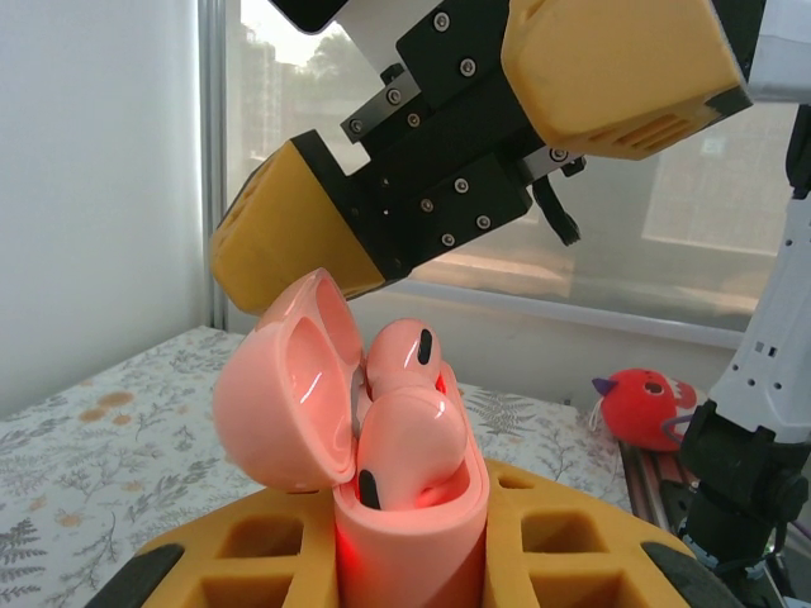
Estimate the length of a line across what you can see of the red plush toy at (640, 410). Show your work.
Real size: about 9.8 cm
Edge pixels: (627, 443), (656, 371)
Size in the image = sqrt((656 - 627)^2 + (443 - 371)^2) = 78 px
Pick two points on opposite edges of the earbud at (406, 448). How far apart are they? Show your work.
Real size: about 1.5 cm
Edge pixels: (357, 448), (465, 448)
Size in the image = 465 - 357 = 108 px
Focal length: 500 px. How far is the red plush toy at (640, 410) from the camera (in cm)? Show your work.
Depth = focal length * real size / size in the image = 500 * 9.8 / 78 = 62.8 cm
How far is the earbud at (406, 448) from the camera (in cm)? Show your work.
Depth = focal length * real size / size in the image = 500 * 1.5 / 108 = 6.9 cm
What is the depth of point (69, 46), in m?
0.611
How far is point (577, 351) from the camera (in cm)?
81.8
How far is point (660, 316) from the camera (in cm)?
77.7
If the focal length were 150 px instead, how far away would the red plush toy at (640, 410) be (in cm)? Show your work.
Depth = focal length * real size / size in the image = 150 * 9.8 / 78 = 18.8 cm
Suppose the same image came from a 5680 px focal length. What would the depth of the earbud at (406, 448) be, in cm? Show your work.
Depth = focal length * real size / size in the image = 5680 * 1.5 / 108 = 78.9 cm
